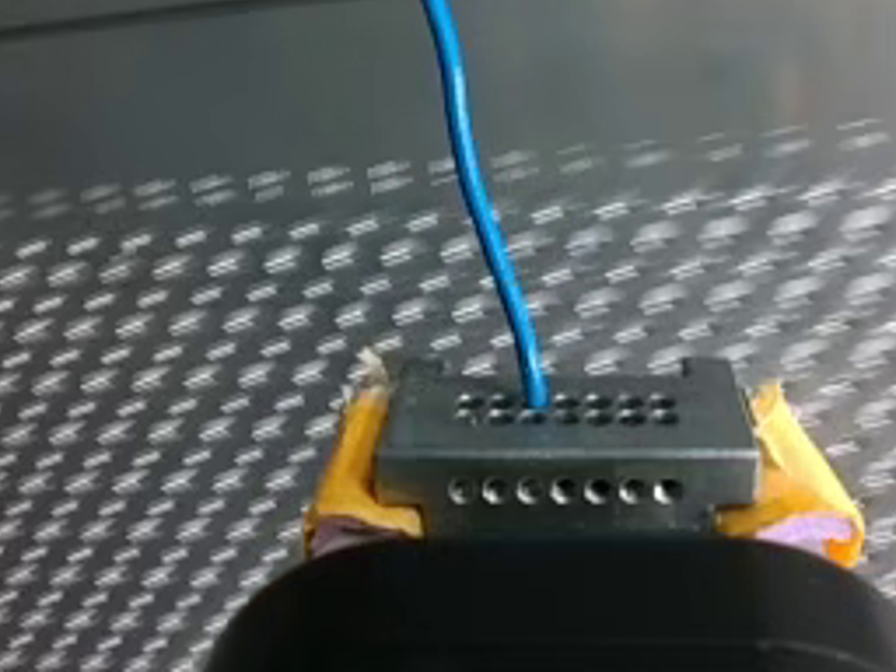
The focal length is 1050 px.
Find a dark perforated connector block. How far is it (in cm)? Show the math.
Location: (631, 456)
Opposite edges: (379, 448), (754, 448)
Size in pixels = 754 - 379 = 375 px
Actual size ~ 4.0 cm
Depth = focal length * actual size / size in pixels = 1050 * 4.0 / 375 = 11.2 cm
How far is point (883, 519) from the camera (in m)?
0.327
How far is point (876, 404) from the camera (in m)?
0.315
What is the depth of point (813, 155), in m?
0.294
